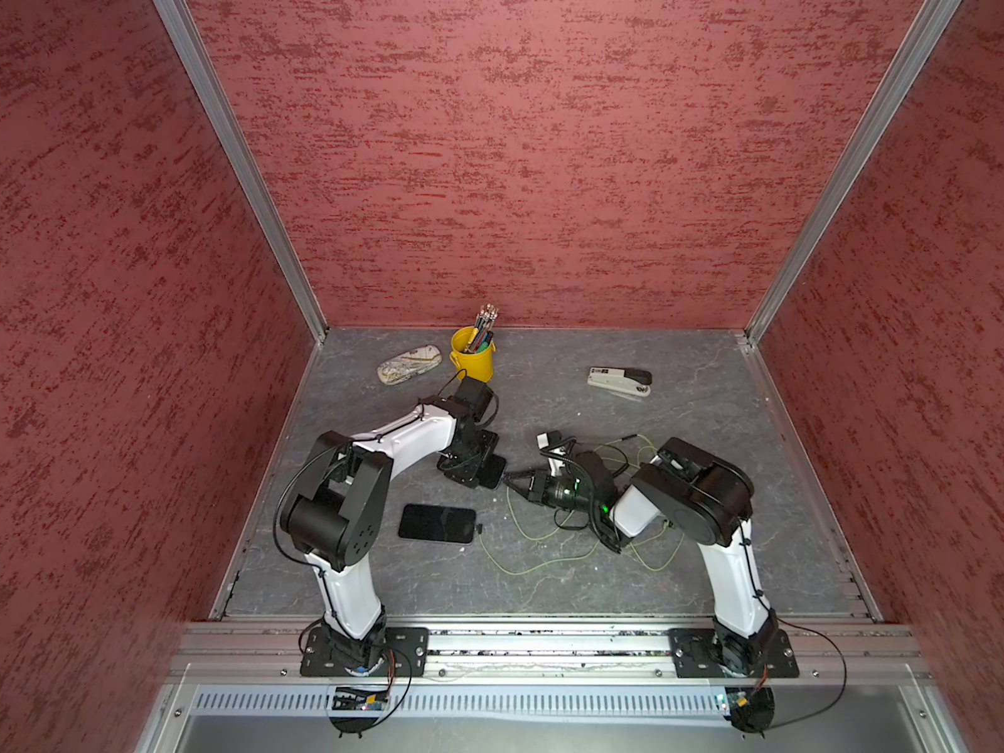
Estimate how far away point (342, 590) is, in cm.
56.1
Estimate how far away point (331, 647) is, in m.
0.696
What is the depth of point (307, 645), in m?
0.759
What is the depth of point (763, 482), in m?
0.964
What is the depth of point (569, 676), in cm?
74.3
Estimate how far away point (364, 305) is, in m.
1.217
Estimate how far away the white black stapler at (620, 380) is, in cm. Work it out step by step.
Actual size ≈ 14.8 cm
Opposite edges: (588, 375), (651, 384)
Size in pixels = √((651 - 588)² + (384 - 375)²) = 64 px
Focal length ≈ 450 px
Distance from the camera = focal length · actual size / size in pixels = 450 · 14.8 / 64 = 104.1 cm
